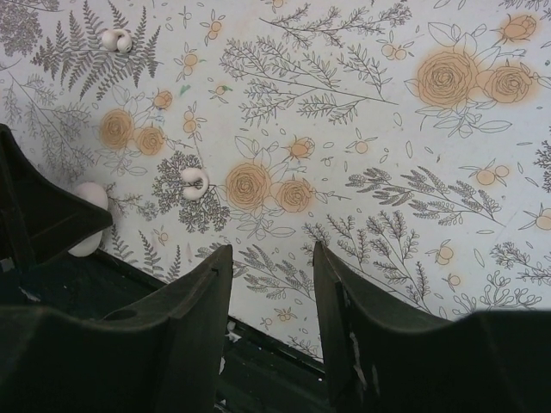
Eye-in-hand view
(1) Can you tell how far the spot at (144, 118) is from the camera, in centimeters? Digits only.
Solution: 31.5
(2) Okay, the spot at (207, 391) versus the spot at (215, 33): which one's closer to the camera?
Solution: spot at (207, 391)
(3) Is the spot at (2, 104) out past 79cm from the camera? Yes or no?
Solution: no
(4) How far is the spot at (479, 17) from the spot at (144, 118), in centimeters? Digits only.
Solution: 28.5
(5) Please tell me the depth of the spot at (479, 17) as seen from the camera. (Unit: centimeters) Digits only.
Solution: 24.1
